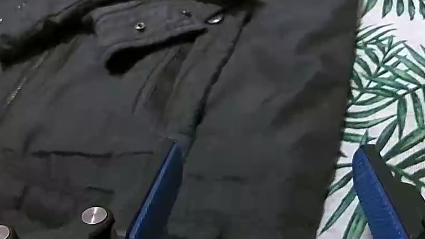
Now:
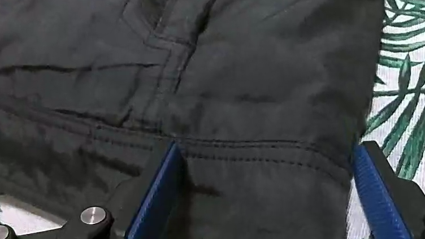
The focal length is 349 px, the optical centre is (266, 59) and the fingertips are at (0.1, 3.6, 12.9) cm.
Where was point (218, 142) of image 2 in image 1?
[211, 213]
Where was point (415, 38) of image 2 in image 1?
[373, 115]
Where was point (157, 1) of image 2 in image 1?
[161, 99]
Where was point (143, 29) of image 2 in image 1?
[151, 123]
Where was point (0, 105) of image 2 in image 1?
[37, 183]
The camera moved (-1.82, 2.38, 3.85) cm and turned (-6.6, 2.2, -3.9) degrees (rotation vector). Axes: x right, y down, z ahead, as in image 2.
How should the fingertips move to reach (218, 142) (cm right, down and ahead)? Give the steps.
In image 1: (211, 213)
Lens distortion: too large to triangulate
Estimated depth ~ 12.0 cm
Right of the camera = (x - centre x) * depth / focal length = (218 - 266) * 12.0 / 349 = -1.7 cm
Down from the camera = (y - centre y) * depth / focal length = (142 - 59) * 12.0 / 349 = 2.9 cm
Offset = (right, down, depth) - fingertips = (-1.7, 2.9, 12.0) - (0.1, 3.6, 12.9) = (-1.8, -0.7, -0.9) cm
Would closing now pinch that exact spot? yes
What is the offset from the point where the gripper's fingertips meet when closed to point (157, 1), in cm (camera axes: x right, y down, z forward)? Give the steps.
In image 1: (161, 99)
Lens distortion: too large to triangulate
Estimated depth ~ 16.9 cm
Right of the camera ~ -5.5 cm
Down from the camera ~ -2.9 cm
Offset = (right, down, depth) - fingertips = (-5.5, -2.9, 16.9) - (0.1, 3.6, 12.9) = (-5.6, -6.5, 4.0) cm
Would closing now pinch that exact spot? no
